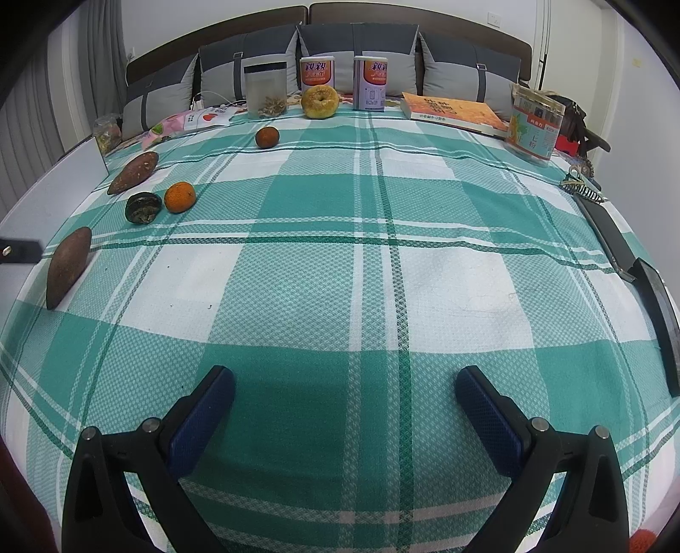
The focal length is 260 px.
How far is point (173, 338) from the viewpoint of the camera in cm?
12.1

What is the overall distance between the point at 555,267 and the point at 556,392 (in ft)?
0.350

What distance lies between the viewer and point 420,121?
1.252ft

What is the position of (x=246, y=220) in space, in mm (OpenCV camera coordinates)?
(-74, -55, 186)

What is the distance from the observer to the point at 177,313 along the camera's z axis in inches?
5.18

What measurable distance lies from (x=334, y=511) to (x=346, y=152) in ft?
1.020

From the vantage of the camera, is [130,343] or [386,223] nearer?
[130,343]

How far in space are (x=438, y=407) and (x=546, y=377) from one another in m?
0.068

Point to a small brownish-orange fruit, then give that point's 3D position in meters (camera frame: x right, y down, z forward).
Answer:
(267, 137), at (-0.096, -0.194, 0.278)

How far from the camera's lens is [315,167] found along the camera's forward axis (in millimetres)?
242

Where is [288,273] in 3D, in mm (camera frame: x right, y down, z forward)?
(-32, -11, 151)

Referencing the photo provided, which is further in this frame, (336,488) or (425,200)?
(425,200)

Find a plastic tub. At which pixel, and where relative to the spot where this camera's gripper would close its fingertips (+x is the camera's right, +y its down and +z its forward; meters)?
(536,128), offset (0.302, -0.296, 0.137)

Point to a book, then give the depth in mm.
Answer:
(455, 113), 381 mm

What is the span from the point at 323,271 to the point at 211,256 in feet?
0.261

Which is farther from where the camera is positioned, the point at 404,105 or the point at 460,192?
the point at 404,105

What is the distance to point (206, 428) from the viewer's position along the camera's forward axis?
76 millimetres

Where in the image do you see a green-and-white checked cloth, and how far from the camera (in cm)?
(340, 272), 15.1 cm

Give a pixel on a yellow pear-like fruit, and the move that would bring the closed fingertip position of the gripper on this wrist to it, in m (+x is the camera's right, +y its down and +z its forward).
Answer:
[320, 101], offset (-0.040, -0.355, 0.222)

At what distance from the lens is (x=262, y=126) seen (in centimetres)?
36.6

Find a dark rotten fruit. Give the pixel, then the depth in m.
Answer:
[143, 207], 0.182 m

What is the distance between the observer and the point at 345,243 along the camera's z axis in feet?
0.548

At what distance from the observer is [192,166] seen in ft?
0.896
